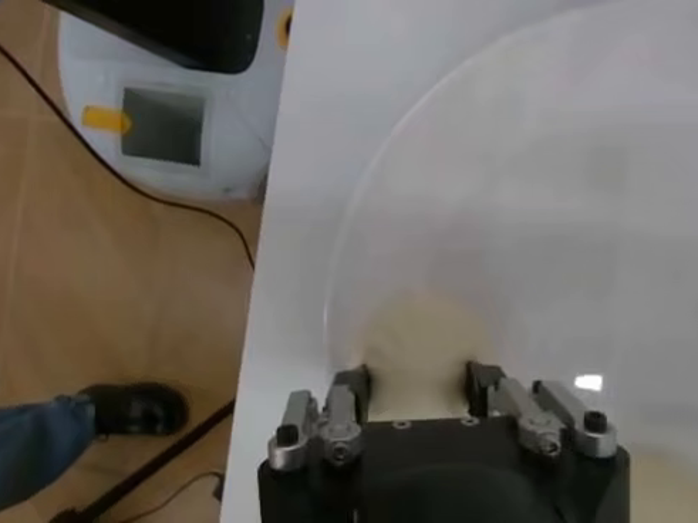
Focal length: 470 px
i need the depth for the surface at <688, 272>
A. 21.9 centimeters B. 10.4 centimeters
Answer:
A
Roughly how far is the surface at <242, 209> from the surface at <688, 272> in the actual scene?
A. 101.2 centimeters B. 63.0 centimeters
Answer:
A
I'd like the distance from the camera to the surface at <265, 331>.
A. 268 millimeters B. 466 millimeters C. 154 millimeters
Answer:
A
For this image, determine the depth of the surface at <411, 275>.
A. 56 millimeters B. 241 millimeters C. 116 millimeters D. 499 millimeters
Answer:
B
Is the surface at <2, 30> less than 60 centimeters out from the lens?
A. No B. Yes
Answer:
A
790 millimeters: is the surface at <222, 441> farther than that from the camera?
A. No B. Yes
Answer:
B
